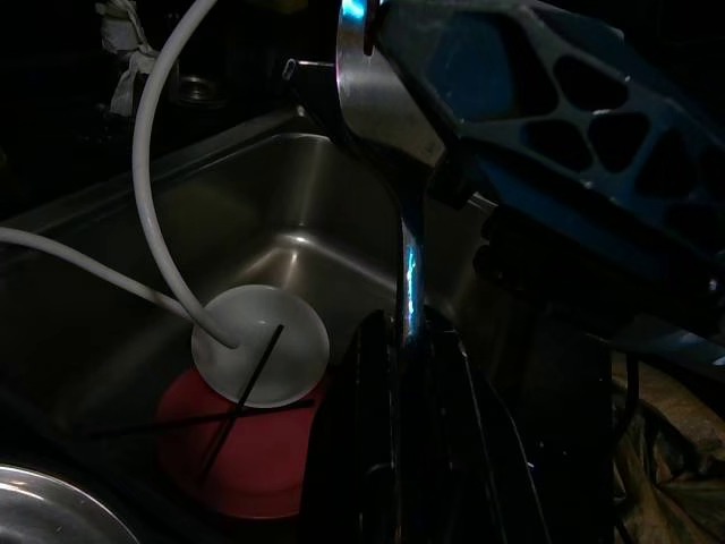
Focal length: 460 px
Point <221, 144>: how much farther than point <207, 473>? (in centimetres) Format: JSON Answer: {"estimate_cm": 9.9}
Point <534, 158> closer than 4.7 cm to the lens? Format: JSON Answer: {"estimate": false}
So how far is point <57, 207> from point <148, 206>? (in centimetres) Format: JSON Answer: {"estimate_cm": 10.9}
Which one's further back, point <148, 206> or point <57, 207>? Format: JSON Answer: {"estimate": "point <57, 207>"}
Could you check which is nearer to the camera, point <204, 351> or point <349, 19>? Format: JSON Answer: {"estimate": "point <349, 19>"}
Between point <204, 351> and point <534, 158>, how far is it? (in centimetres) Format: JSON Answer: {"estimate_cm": 47.0}
